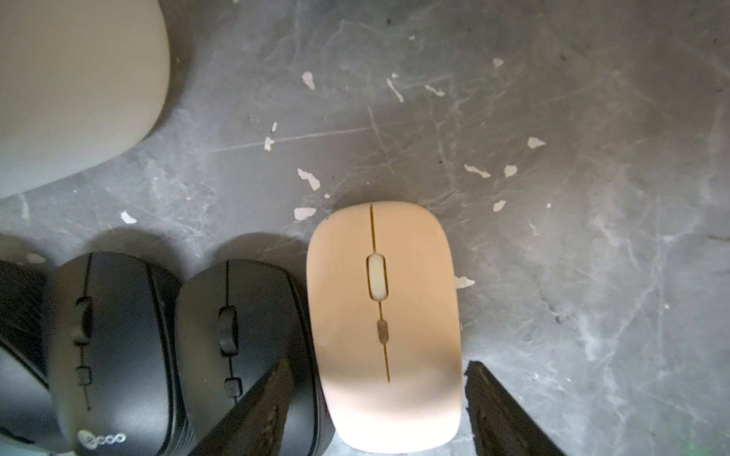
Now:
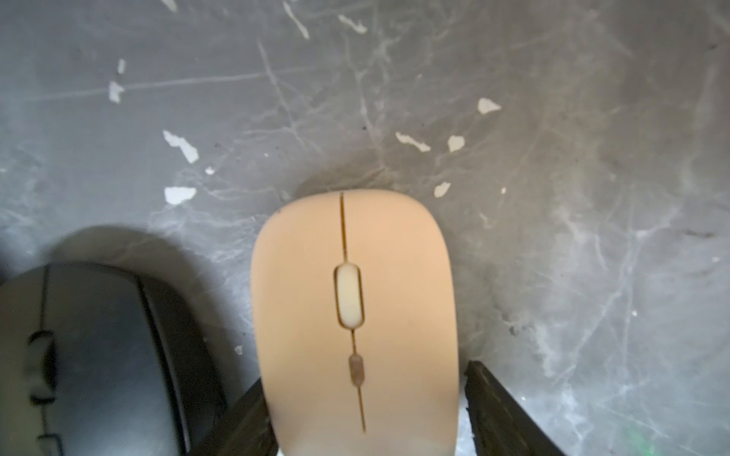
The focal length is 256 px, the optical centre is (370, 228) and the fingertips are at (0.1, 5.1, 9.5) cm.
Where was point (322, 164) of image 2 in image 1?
[408, 189]
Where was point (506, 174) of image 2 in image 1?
[551, 193]
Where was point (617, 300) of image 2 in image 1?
[650, 294]
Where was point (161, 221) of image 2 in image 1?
[289, 232]
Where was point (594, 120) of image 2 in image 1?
[622, 150]
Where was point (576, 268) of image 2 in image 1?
[612, 267]
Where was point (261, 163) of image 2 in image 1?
[363, 189]
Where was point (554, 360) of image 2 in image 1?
[595, 346]
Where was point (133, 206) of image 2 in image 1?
[271, 221]
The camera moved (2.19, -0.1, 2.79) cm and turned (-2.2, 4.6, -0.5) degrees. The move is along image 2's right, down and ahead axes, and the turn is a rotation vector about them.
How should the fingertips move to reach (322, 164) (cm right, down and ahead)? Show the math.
Match in image 1: (408, 189)
Lens distortion: small
With the camera's turn undone = (408, 189) rotated by (2.2, -4.6, 0.5) degrees = (388, 180)
Parallax in x = 388 − 322 = 66 px
Pixels from centre = 388 − 370 = 18 px
Depth = (focal length × move right − pixels from centre × move ahead) ÷ parallax = (256 × 2.19 − 18 × 2.79) ÷ 66 = (560.64 − 50.22) ÷ 66 = 510.42 ÷ 66 = 7.7 cm
Right of the camera = (x − centre x) × depth ÷ focal length = (322 − 370) × 7.7 ÷ 256 = -1.4 cm
Down from the camera = (y − centre y) × depth ÷ focal length = (164 − 228) × 7.7 ÷ 256 = -1.9 cm
Offset = (right, down, depth) − fingertips = (-1.4, -1.9, 7.7) − (0.1, 5.1, 9.5) = (-1.5, -7.0, -1.8) cm
Is that point where the fingertips would close? no
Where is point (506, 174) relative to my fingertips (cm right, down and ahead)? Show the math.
Match in image 1: (551, 193)
Lens distortion: small
With the camera's turn undone = (551, 193) rotated by (2.2, -4.6, 0.5) degrees = (523, 186)
Parallax in x = 523 − 506 = 17 px
Pixels from centre = 523 − 370 = 153 px
Depth = (focal length × move right − pixels from centre × move ahead) ÷ parallax = (256 × 2.19 − 153 × 2.79) ÷ 17 = (560.64 − 426.87) ÷ 17 = 133.77 ÷ 17 = 7.9 cm
Right of the camera ≈ 4.2 cm
Down from the camera ≈ -1.5 cm
Offset = (right, down, depth) − fingertips = (4.2, -1.5, 7.9) − (0.1, 5.1, 9.5) = (4.1, -6.6, -1.6) cm
Is that point where the fingertips would close? no
